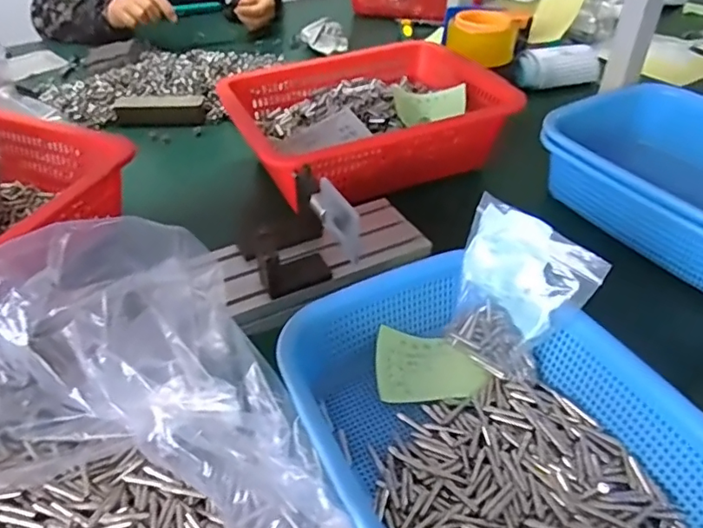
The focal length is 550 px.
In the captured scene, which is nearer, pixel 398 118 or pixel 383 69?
pixel 398 118

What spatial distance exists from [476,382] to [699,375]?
271 millimetres

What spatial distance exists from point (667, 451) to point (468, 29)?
0.632 meters

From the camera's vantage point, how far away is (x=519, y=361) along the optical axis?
0.416 m

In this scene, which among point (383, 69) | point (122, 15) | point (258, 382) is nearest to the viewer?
point (258, 382)

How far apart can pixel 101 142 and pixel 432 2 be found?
782 mm

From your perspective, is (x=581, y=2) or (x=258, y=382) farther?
(x=581, y=2)

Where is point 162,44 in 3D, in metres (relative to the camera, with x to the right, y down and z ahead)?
(-0.320, -0.371, 0.939)

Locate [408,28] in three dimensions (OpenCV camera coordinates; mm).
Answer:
(99, -410, 964)

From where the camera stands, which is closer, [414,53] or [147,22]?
[414,53]

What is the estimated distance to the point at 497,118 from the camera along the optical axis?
23.62 inches

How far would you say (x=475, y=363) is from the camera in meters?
0.436

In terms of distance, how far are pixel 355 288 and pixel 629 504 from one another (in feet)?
0.736

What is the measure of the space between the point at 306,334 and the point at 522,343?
160 mm

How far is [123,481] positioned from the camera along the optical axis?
361 mm

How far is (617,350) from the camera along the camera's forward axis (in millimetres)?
378

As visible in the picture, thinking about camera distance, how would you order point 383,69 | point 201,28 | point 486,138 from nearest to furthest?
point 486,138 → point 383,69 → point 201,28

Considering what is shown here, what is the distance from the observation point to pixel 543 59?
81.2 cm

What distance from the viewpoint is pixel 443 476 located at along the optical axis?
14.19 inches

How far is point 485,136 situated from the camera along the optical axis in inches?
24.12

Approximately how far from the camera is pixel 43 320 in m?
0.306

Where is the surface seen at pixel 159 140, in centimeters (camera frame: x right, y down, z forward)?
(-25.3, -16.3, 73.0)

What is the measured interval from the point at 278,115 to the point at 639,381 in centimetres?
49.3
